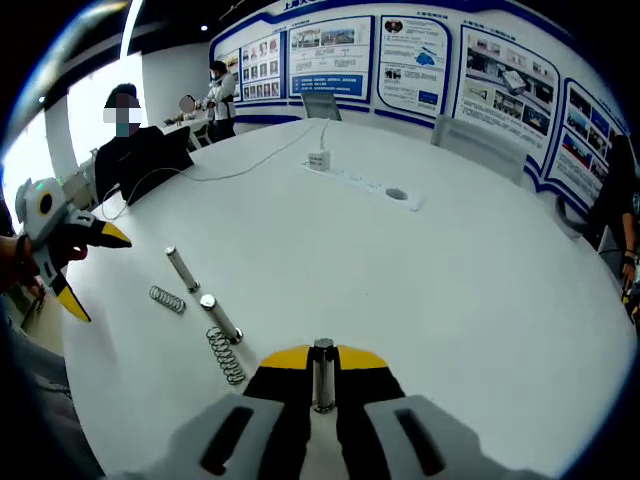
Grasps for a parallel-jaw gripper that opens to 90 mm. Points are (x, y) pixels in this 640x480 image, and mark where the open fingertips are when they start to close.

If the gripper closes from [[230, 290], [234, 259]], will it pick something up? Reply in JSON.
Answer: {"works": false, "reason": "misses"}

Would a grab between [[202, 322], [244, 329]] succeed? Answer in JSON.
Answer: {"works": true}

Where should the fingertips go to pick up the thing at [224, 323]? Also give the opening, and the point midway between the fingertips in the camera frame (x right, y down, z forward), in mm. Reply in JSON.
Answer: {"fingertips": [[194, 325], [255, 318]], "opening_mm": 53, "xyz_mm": [-77, 57, 141]}

